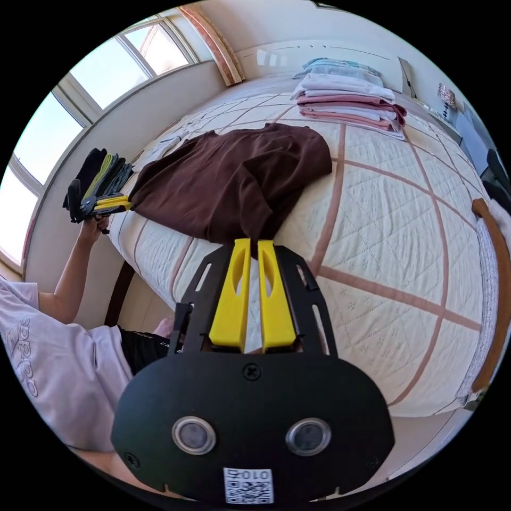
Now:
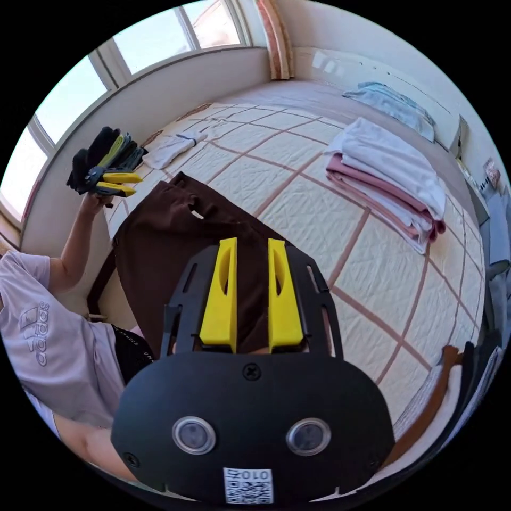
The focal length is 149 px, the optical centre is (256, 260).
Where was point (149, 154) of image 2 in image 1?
[138, 164]
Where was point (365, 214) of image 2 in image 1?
[342, 126]
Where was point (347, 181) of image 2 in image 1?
[317, 109]
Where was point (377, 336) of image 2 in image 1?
[408, 188]
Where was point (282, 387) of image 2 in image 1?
on the gripper
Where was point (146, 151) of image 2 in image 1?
[134, 165]
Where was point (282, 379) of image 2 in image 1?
on the gripper
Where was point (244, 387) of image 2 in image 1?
on the gripper
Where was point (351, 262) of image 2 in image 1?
[348, 147]
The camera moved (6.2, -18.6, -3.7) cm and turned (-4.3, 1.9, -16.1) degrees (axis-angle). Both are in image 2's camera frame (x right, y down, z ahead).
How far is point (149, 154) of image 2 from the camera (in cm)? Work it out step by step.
Same point in image 1: (138, 164)
Lens distortion: too large to triangulate
Estimated depth ~ 54.5 cm
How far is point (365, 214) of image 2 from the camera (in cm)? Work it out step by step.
Same point in image 1: (342, 126)
Lens distortion: too large to triangulate
Estimated depth ~ 26.7 cm
